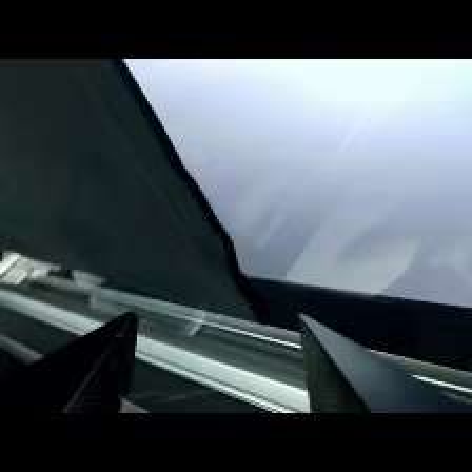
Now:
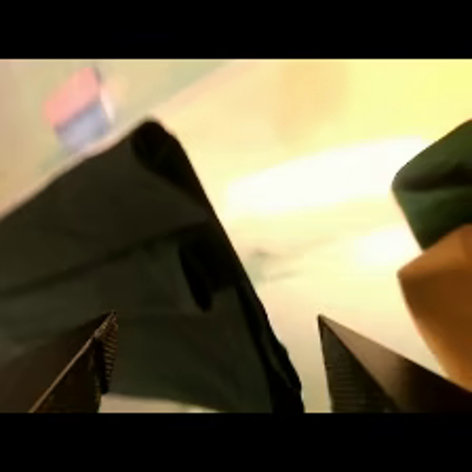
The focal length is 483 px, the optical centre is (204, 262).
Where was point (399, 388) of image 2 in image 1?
on the gripper
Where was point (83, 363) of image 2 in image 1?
on the gripper
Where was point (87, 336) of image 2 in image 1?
on the gripper
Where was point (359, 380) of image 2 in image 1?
on the gripper
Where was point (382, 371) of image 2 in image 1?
on the gripper
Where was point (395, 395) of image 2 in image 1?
on the gripper
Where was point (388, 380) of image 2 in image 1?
on the gripper
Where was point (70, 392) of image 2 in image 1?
on the gripper
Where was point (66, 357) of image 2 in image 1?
on the gripper
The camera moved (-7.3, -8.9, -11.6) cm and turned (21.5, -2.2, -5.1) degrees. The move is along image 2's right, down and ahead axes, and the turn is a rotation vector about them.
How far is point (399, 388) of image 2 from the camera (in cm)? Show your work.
Same point in image 1: it moves with the camera, so can't triangulate
Depth by eye ≈ 13.6 cm
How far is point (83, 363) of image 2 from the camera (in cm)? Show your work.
Same point in image 1: it moves with the camera, so can't triangulate
Depth by eye ≈ 15.9 cm
